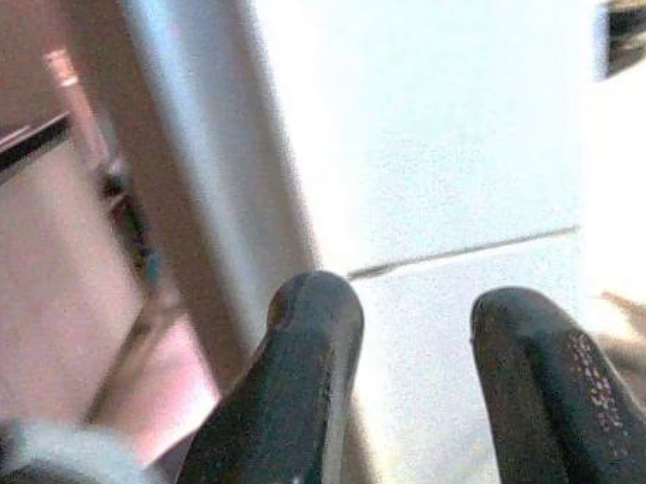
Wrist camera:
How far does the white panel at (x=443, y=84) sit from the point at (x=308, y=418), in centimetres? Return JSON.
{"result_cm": 22.1}

